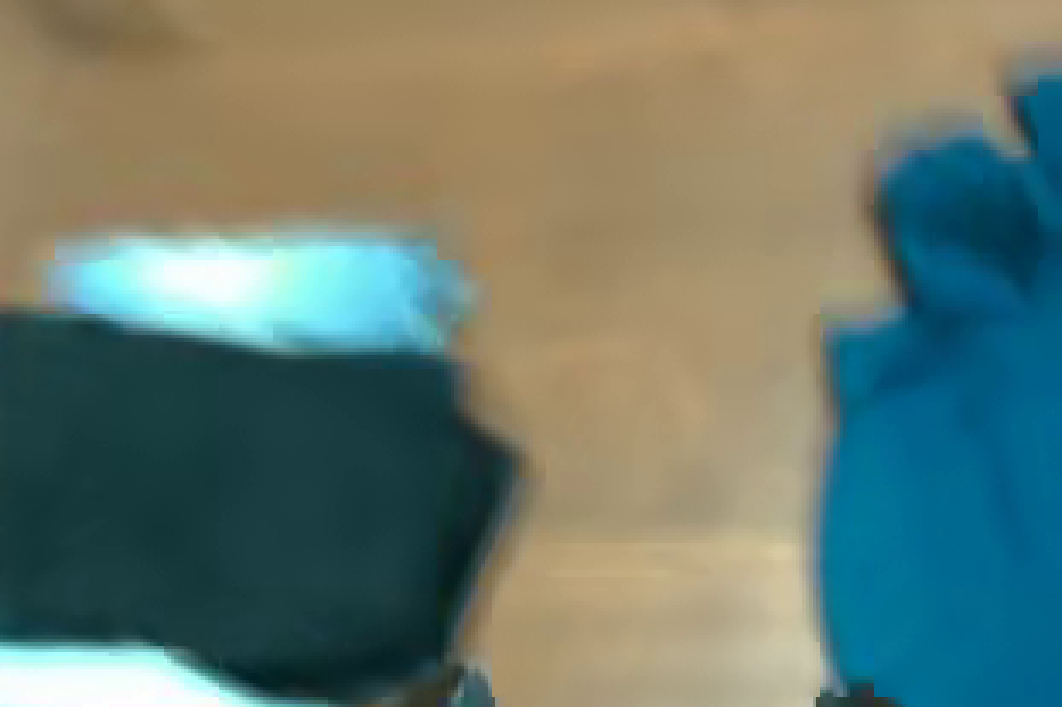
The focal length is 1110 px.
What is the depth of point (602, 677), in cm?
54.6
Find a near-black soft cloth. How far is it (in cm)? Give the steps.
Pixel: (233, 510)
Endpoints: (215, 666), (250, 350)
Size in pixels = √((250 - 215)² + (666 - 350)²) = 318 px
True size ≈ 15.3 cm
Depth = focal length · true size / size in pixels = 1110 · 15.3 / 318 = 53.4 cm
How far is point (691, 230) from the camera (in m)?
0.665
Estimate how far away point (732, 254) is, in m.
0.652
